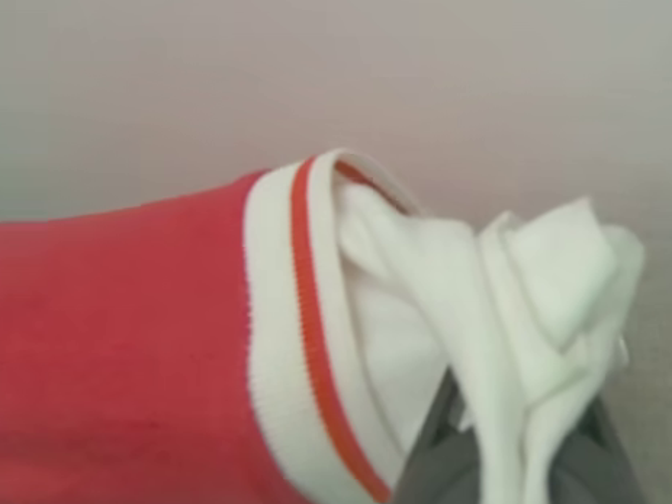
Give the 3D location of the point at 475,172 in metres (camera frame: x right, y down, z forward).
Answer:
(0.079, -0.046, 0.402)

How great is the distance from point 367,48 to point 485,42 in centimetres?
5.9

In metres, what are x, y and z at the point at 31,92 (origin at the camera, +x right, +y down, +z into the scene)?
(-0.164, -0.088, 0.446)

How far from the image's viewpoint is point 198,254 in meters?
0.14

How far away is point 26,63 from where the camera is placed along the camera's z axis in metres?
0.43

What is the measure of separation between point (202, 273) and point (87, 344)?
2.8 centimetres

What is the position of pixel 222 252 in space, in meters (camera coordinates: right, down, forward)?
(-0.020, 0.000, 0.139)

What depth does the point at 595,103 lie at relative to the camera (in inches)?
13.79

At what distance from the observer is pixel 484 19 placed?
1.104ft

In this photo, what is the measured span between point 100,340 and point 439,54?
25.8 cm

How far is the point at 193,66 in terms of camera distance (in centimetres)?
40.3

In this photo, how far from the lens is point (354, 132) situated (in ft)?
1.33

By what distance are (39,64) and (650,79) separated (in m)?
0.32

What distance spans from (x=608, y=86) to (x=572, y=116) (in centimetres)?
2.6

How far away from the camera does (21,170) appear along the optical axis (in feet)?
1.63

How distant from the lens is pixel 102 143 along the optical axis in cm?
46.1

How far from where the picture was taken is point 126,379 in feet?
0.47

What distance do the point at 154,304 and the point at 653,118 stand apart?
11.57 inches
